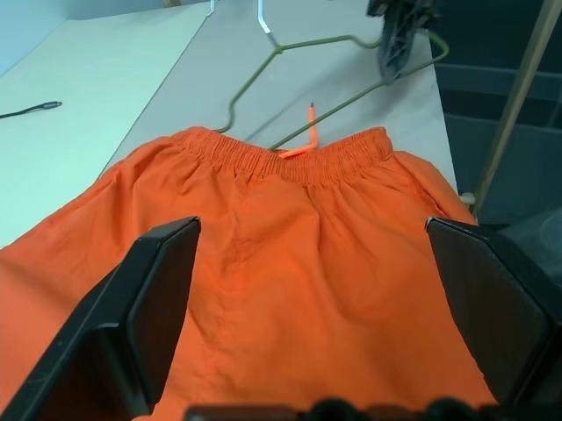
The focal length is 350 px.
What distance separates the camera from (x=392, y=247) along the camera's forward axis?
0.840ft

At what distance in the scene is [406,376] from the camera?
0.673 ft

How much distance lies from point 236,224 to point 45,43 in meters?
0.715

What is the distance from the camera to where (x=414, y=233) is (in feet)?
0.841

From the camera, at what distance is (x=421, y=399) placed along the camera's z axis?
0.648 feet

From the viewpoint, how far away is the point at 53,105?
1.757ft

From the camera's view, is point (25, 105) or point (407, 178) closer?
point (407, 178)

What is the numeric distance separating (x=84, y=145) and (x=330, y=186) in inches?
13.54

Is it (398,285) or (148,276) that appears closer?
(148,276)

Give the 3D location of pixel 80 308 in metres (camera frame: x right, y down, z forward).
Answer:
(-0.037, 0.018, 0.064)

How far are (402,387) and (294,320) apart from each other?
0.077 meters

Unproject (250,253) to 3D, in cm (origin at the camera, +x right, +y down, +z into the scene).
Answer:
(-2.2, 3.3, 27.0)

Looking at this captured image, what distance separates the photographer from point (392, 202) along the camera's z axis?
0.273 meters

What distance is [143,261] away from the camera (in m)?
0.073

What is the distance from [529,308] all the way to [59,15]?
3.244 feet

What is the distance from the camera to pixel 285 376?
0.217 metres

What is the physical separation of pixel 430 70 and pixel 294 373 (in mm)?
371

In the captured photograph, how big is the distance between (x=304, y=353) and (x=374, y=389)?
4.7 centimetres

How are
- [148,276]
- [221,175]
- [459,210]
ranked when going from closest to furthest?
[148,276] < [459,210] < [221,175]

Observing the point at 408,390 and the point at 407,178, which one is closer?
the point at 408,390

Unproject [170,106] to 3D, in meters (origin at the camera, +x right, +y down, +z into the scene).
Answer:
(-0.148, -0.143, 0.473)

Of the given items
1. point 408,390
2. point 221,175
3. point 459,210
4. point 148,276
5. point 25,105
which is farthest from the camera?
point 25,105

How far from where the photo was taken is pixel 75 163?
434 millimetres
